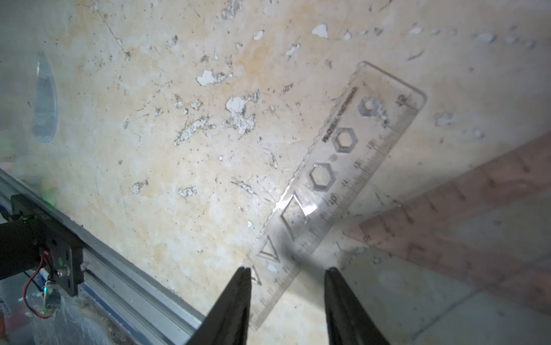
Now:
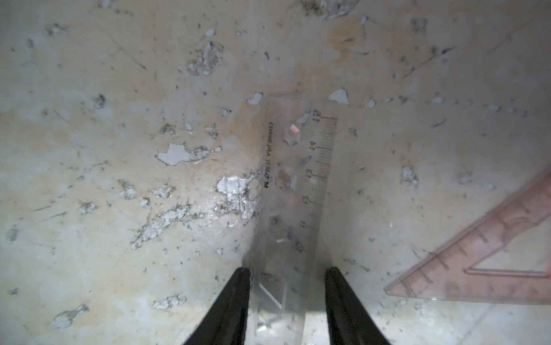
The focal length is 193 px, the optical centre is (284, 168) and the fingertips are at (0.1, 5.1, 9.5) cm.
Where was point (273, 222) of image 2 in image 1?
[258, 139]
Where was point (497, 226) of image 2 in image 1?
[479, 181]
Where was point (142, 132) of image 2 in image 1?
[191, 61]
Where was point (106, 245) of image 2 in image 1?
[162, 140]
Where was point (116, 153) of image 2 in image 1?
[177, 75]
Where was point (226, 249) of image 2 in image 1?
[225, 157]
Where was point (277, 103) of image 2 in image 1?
[273, 38]
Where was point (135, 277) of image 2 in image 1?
[173, 166]
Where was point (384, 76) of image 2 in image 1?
[361, 10]
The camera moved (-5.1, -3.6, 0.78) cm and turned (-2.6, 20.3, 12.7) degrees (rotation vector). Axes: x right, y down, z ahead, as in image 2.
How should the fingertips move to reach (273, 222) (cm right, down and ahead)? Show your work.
Match in image 1: (258, 139)
Lens distortion: small
Corrected for the turn = (258, 139) rotated by (2.6, -20.3, -12.7) degrees = (174, 141)
Shift in x = 174 - 273 = -99 px
Pixels from centre = 174 - 284 = -110 px
Depth = (focal length · move right - pixels from centre · move ahead) / shift = (193 · (-5.1) - (-110) · 0.78) / (-99) = (-984.3 - (-85.8)) / (-99) = -898.5 / (-99) = 9.1 cm
Right of the camera = (x - centre x) · depth / focal length = (273 - 284) · 9.1 / 193 = -0.5 cm
Down from the camera = (y - centre y) · depth / focal length = (222 - 168) · 9.1 / 193 = 2.5 cm
Offset = (right, down, depth) - fingertips = (-0.5, 2.5, 9.1) - (0.1, 5.1, 9.5) = (-0.6, -2.6, -0.4) cm
Between the fingers? no
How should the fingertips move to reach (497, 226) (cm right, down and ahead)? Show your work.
Match in image 1: (479, 181)
Lens distortion: small
Corrected for the turn = (479, 181) rotated by (2.6, -20.3, -12.7) degrees = (372, 143)
Shift in x = 372 - 497 = -125 px
Pixels from centre = 372 - 284 = 88 px
Depth = (focal length · move right - pixels from centre · move ahead) / shift = (193 · (-5.1) - 88 · 0.78) / (-125) = (-984.3 - 68.64) / (-125) = -1052.94 / (-125) = 8.4 cm
Right of the camera = (x - centre x) · depth / focal length = (497 - 284) · 8.4 / 193 = 9.3 cm
Down from the camera = (y - centre y) · depth / focal length = (226 - 168) · 8.4 / 193 = 2.5 cm
Offset = (right, down, depth) - fingertips = (9.3, 2.5, 8.4) - (0.1, 5.1, 9.5) = (9.2, -2.6, -1.1) cm
Between the fingers? no
